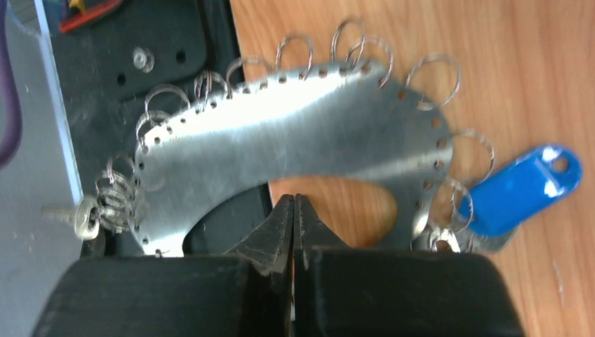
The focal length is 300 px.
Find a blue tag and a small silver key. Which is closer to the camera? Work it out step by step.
Blue tag: at (527, 186), depth ≈ 12.1 cm
Small silver key: at (73, 215), depth ≈ 18.7 cm
Comparison: 12.1 < 18.7
Closer to the camera: blue tag
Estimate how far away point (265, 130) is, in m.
0.150
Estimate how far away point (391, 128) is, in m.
0.136
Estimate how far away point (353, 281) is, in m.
0.032
